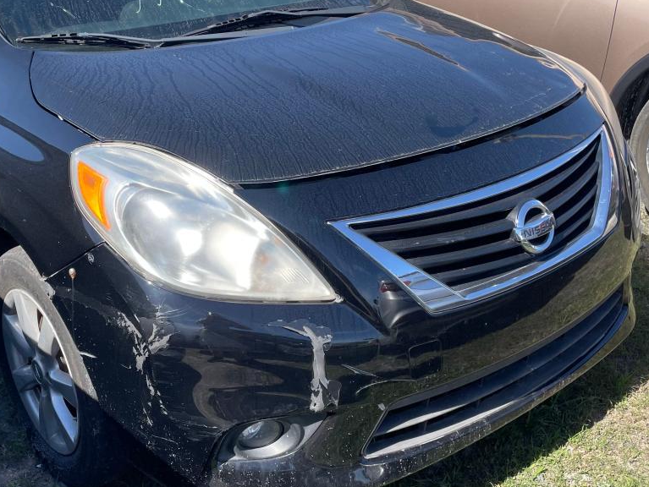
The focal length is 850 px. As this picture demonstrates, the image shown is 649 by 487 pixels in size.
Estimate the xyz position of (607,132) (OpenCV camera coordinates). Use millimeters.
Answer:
(841, -333, 2618)

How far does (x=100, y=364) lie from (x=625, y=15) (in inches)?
119

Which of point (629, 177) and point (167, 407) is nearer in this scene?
point (167, 407)

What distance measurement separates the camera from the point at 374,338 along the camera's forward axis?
1.89m

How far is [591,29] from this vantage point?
4.08 meters

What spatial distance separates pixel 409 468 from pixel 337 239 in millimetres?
597

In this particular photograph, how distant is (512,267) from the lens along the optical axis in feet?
6.90

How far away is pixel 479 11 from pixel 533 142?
2371 mm

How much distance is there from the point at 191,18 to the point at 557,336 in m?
1.53

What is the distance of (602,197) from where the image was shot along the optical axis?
2442 mm

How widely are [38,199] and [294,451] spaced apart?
0.90 metres

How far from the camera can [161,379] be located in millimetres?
1888

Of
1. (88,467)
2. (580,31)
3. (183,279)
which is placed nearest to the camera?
(183,279)

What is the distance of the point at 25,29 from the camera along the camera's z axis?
2.52 metres

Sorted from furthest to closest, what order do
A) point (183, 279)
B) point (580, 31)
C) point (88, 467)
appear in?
point (580, 31), point (88, 467), point (183, 279)

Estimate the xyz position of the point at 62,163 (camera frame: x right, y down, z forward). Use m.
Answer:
(-0.65, -0.20, 2.07)

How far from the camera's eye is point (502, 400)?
2.24m

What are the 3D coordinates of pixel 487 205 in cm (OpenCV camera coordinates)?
(39, -9, 209)

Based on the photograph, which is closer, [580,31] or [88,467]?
[88,467]

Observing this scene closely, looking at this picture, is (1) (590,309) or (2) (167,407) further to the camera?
(1) (590,309)

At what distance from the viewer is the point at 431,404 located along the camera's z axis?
210cm

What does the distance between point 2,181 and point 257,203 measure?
0.80 meters

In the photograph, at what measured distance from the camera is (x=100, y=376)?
6.63 feet
